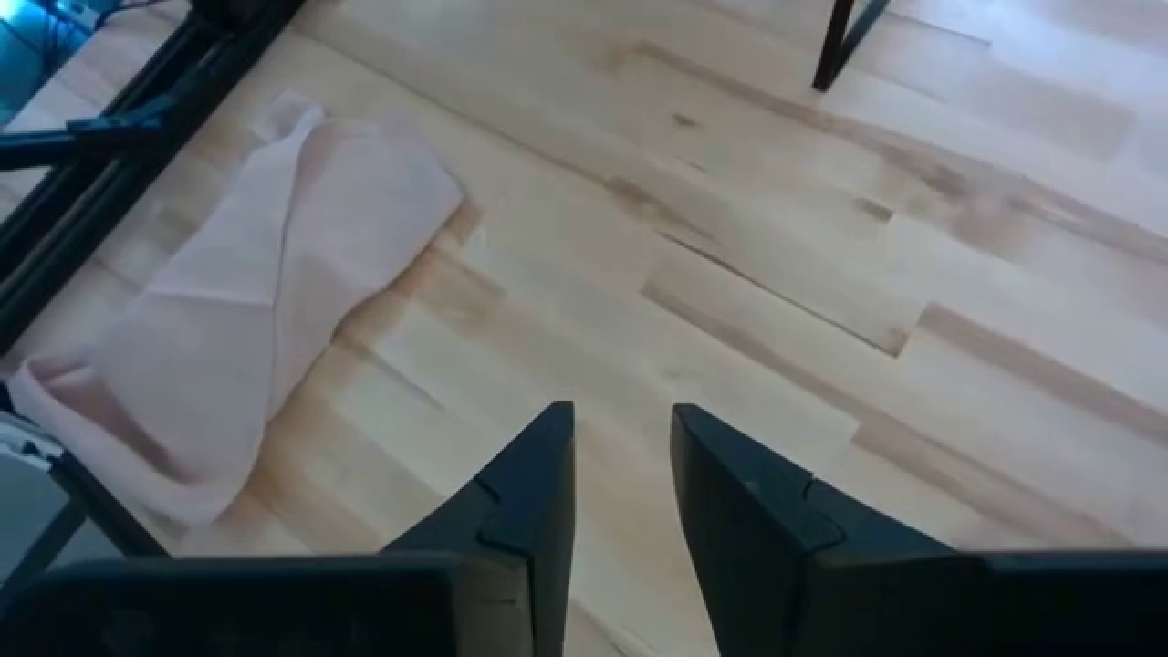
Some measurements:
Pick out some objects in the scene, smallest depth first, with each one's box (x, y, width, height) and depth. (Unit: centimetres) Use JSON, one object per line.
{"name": "black metal leg", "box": [812, 0, 79, 91], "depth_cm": 37.1}
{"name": "pink cloth", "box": [9, 99, 453, 425], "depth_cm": 37.7}
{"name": "black metal leg", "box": [0, 500, 86, 99], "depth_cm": 41.7}
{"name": "black metal leg", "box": [49, 453, 119, 104], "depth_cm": 41.9}
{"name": "black metal leg", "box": [0, 0, 307, 354], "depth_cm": 47.8}
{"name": "black metal frame", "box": [0, 0, 305, 589], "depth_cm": 48.3}

